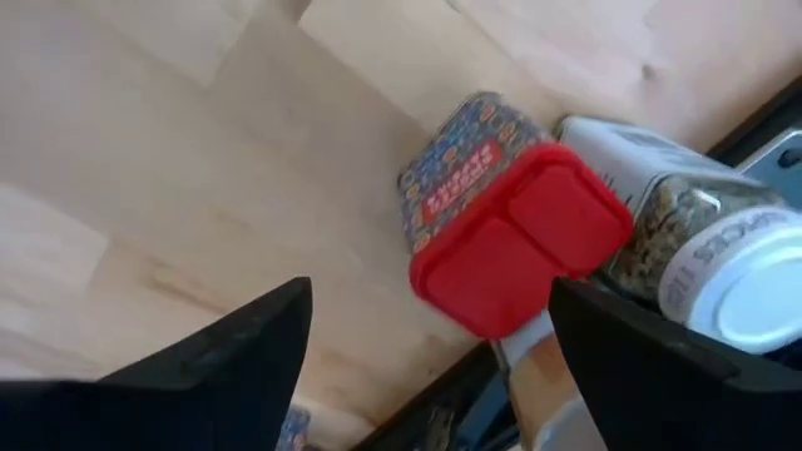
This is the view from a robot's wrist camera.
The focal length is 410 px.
[request] Exercise: find the lateral displacement from the fingertips to the white-capped jar.
A) 7 centimetres left
B) 7 centimetres right
[reply] B) 7 centimetres right
[request] Please report the up or down distance, in the wrist camera image, between the gripper's pointing line and the white-capped jar. I need it in cm. No need to be exact.
[reply] 1 centimetre up
